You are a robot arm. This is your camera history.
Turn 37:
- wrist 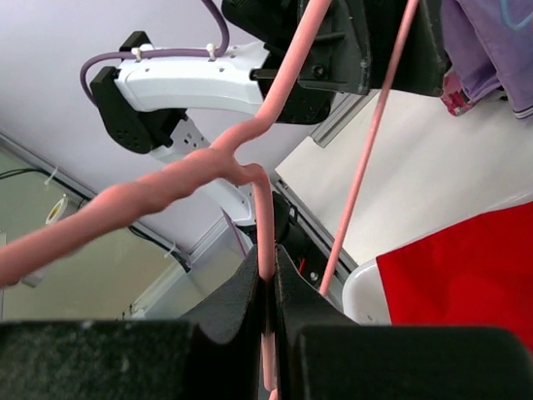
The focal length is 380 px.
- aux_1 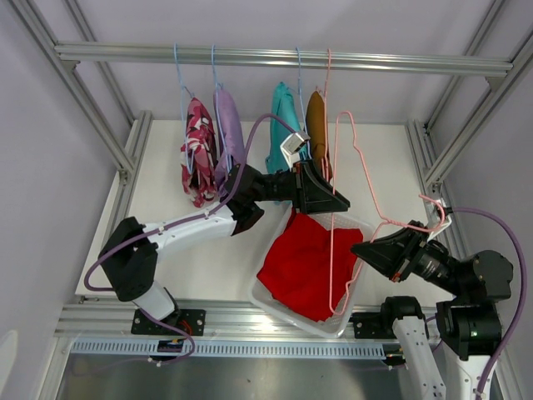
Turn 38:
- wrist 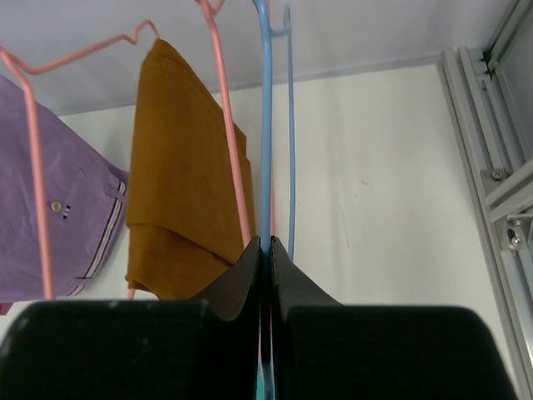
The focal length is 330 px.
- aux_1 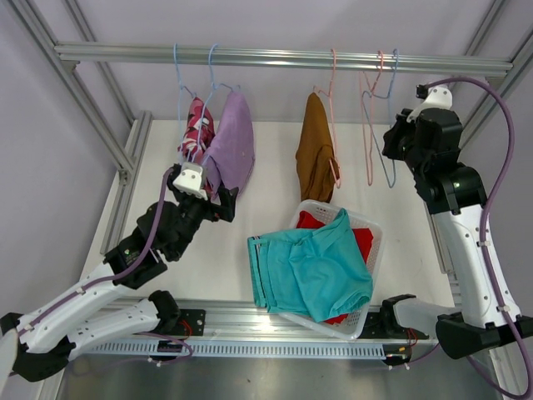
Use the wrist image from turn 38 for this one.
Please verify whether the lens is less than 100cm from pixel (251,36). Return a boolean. true
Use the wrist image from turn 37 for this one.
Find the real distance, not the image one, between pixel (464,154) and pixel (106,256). about 85.0cm
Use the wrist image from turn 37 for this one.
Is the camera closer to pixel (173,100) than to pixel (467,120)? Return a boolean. true
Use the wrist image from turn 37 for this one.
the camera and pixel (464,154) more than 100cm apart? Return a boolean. false
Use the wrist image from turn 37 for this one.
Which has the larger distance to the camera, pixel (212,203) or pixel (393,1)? pixel (212,203)
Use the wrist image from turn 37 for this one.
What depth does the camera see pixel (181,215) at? about 94.6cm
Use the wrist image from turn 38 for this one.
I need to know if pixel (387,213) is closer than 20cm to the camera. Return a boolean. false
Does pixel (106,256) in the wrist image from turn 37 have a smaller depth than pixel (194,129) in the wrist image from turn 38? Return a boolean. false
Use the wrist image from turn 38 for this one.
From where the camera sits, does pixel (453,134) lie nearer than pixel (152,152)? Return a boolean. false
